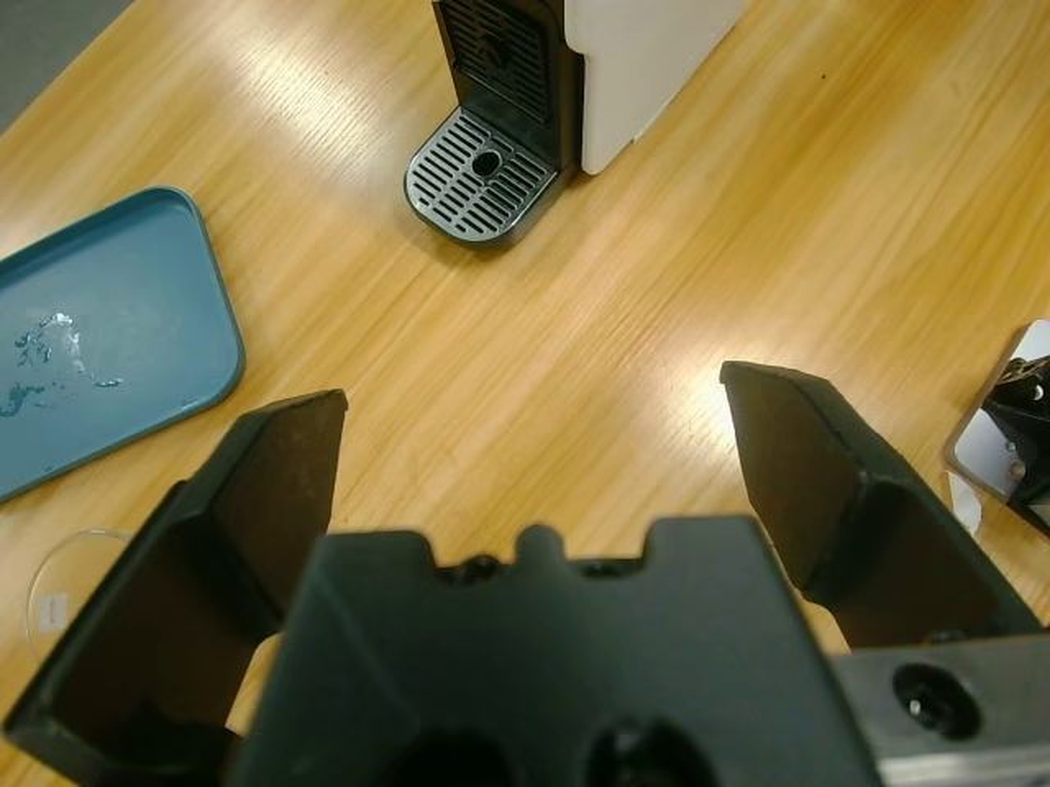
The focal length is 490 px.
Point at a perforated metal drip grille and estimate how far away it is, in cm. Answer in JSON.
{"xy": [471, 181], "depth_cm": 31.0}
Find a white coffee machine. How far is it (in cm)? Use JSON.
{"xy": [563, 81], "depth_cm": 24.4}
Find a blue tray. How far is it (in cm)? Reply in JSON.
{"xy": [118, 327], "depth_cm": 33.3}
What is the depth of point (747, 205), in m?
0.322
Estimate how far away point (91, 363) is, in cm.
32.9
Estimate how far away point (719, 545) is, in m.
0.055
